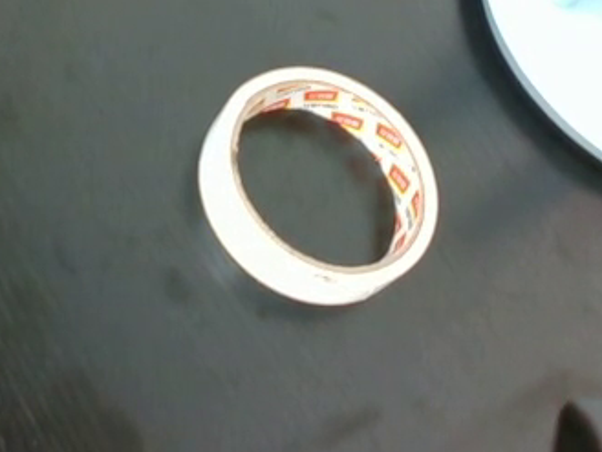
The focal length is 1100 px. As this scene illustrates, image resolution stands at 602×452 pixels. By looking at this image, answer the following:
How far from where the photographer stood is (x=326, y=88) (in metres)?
0.417

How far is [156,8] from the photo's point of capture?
0.413m

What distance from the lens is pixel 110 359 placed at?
35.0 cm

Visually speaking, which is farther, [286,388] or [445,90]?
[445,90]

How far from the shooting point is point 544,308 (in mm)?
439

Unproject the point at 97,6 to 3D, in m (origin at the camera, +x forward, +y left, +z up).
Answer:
(0.401, 0.075, 0.082)

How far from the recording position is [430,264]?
1.387 feet

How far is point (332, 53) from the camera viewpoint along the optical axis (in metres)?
0.443

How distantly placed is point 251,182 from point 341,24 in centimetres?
8.9

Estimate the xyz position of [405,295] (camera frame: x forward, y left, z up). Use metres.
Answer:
(0.412, -0.038, -0.025)

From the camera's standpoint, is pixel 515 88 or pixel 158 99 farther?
pixel 515 88

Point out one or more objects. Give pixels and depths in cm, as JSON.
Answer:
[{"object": "stand", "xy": [562, 33], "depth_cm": 50.1}]

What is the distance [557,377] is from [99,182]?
0.186 meters

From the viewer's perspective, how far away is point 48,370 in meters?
0.339

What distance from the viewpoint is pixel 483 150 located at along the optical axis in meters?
0.458

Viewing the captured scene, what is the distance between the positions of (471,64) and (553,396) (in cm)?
14.1

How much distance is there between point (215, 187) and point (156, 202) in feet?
0.069
